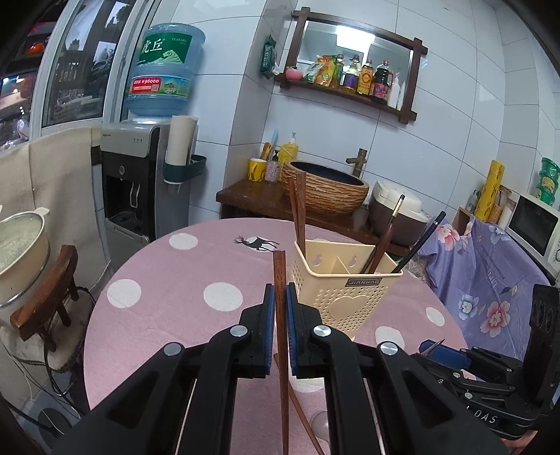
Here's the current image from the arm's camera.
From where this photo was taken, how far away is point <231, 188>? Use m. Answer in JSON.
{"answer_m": 0.881}
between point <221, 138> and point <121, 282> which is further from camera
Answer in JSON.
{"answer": "point <221, 138>"}
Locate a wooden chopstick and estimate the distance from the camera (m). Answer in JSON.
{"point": [280, 280], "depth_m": 0.130}
